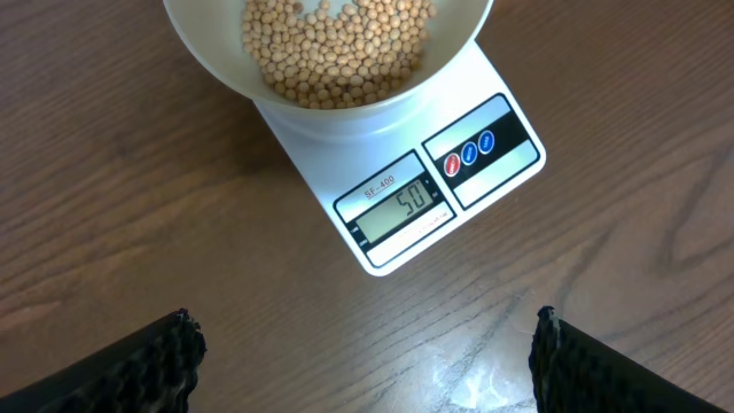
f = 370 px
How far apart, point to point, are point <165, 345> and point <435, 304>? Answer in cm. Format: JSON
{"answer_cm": 20.8}
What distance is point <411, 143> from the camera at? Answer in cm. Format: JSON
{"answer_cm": 25.3}
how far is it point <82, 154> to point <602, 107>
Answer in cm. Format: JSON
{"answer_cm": 39.0}
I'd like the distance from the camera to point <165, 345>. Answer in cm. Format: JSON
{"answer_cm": 8.5}
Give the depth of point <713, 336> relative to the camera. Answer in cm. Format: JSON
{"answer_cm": 26.6}
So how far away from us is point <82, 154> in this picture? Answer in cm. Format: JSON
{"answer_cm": 27.3}
